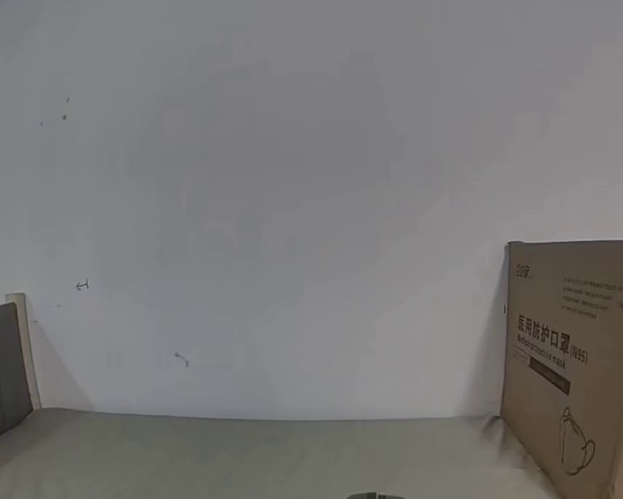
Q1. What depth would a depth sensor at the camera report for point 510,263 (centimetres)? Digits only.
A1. 105.0

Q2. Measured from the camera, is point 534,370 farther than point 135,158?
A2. No

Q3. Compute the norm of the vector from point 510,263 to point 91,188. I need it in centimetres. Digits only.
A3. 125.4

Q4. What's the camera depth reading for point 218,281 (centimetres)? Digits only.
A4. 115.0

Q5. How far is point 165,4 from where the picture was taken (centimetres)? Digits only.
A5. 117.9

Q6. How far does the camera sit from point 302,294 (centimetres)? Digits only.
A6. 112.5

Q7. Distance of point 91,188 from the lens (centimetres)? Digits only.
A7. 119.7

